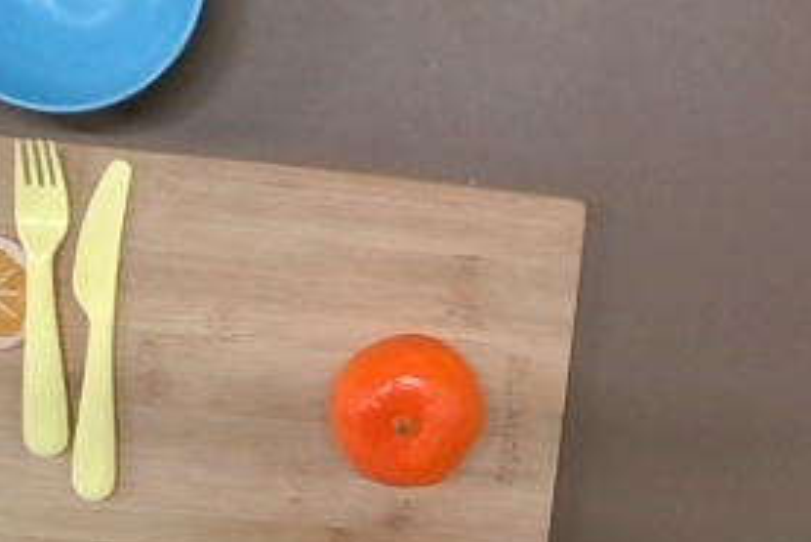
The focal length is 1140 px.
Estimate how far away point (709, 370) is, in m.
0.620
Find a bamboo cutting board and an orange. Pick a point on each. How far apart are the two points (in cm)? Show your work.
Bamboo cutting board: pixel (259, 271), depth: about 58.1 cm
Orange: pixel (408, 396), depth: about 53.9 cm
Offset in the image plane: about 10.2 cm
Depth offset = 58.1 - 53.9 = 4.2 cm
Distance = sqrt(offset in the image plane^2 + depth offset^2) = sqrt(10.2^2 + 4.2^2) = 11.0 cm
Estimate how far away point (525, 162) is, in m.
0.597
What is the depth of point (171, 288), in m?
0.578
